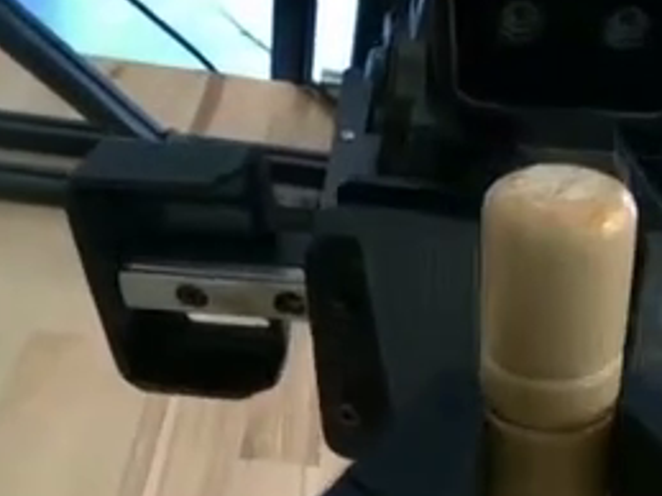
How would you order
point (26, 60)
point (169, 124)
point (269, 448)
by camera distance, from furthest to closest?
point (169, 124)
point (26, 60)
point (269, 448)

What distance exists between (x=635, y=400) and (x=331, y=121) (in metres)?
0.612

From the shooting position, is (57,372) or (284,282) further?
(57,372)

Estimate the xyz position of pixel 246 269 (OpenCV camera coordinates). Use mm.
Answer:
(-15, 4, 167)

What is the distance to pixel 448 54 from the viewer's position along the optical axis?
0.488 ft

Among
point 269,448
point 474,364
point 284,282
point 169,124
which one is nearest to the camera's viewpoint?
point 474,364

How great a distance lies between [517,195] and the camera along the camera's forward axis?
0.279 feet

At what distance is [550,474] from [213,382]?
111mm

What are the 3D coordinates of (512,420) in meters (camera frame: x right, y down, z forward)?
(0.020, 0.019, 0.090)

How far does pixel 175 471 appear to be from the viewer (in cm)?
45.6

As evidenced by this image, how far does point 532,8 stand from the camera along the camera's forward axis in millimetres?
139

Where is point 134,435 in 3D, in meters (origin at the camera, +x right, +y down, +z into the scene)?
(-0.103, 0.101, 0.471)

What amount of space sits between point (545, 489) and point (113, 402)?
42.5 centimetres

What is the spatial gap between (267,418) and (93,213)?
1.104ft

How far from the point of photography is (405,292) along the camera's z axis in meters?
0.136

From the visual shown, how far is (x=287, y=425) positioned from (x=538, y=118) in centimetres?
35.4

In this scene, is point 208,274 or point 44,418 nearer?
point 208,274

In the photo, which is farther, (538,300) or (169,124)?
(169,124)

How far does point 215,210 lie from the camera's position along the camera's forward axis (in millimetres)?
165

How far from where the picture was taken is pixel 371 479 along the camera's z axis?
0.244ft

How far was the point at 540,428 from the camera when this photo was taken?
0.089 meters

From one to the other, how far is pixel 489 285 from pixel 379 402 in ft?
0.215

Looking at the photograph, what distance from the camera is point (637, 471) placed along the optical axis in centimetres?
8.4
